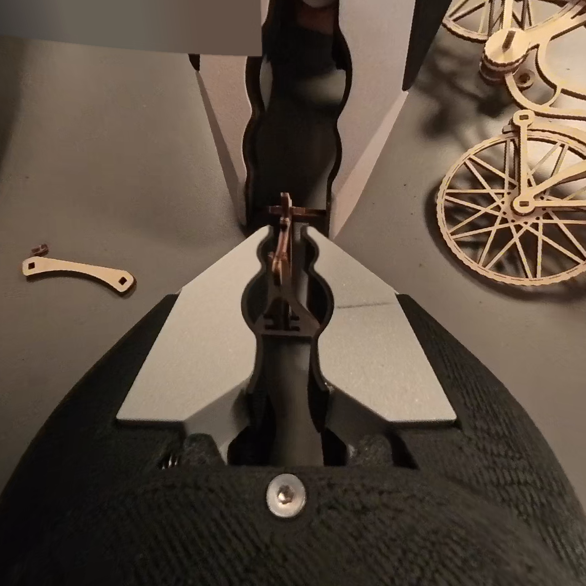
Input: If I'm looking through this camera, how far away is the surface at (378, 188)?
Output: It's roughly 15.9 cm from the lens.
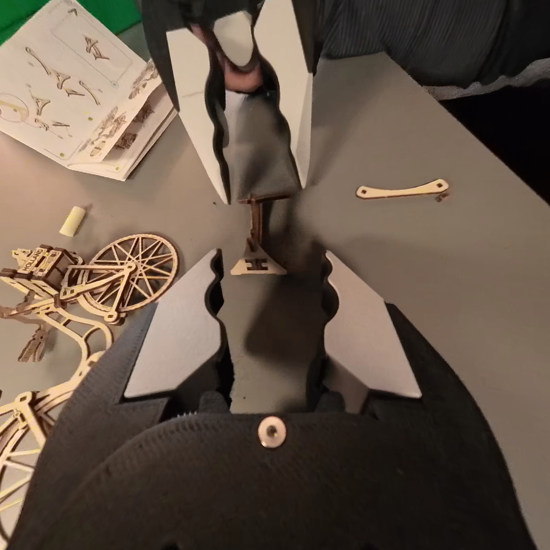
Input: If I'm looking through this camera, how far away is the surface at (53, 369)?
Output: It's roughly 16.8 cm from the lens.
